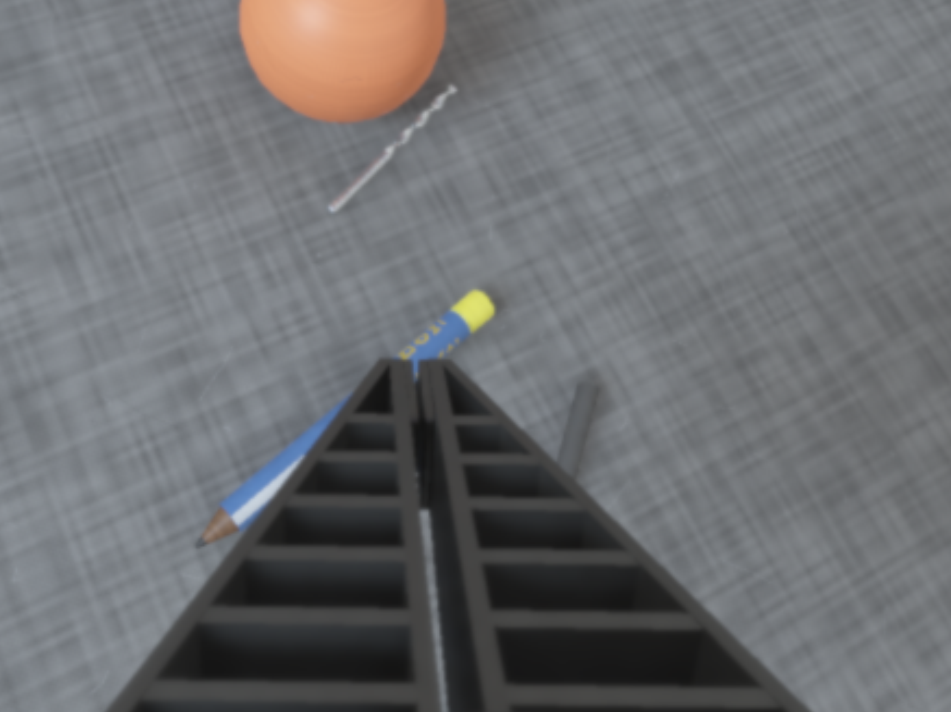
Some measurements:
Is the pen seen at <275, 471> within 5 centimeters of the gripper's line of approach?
no
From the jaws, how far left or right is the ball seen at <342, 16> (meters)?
left by 0.011 meters
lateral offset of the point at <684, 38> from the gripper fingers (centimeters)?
right by 10.1 centimeters
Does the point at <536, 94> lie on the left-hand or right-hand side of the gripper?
right
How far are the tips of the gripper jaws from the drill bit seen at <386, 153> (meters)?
0.158 meters
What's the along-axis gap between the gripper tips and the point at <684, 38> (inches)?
8.1 inches
